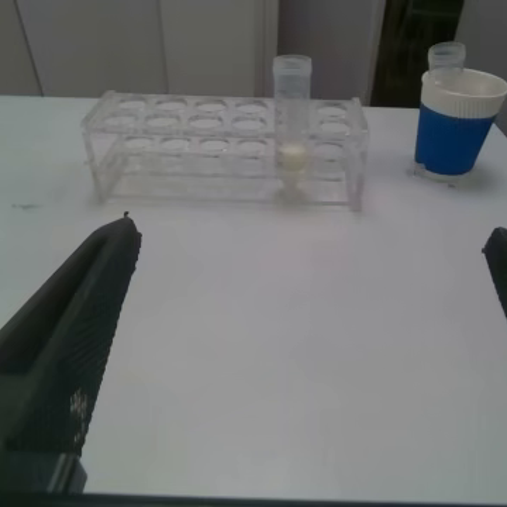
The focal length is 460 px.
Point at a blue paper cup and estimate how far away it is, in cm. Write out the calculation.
Position in the image: (464, 103)
Endpoints: (456, 177), (467, 69)
Apparent size = √((467 − 456)² + (177 − 69)²) = 109 px
Real size ≈ 10.1 cm
Depth = focal length × real size / apparent size = 460 × 10.1 / 109 = 42.6 cm
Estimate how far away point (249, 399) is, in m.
0.264
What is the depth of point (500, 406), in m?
0.263
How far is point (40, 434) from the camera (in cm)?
7.3
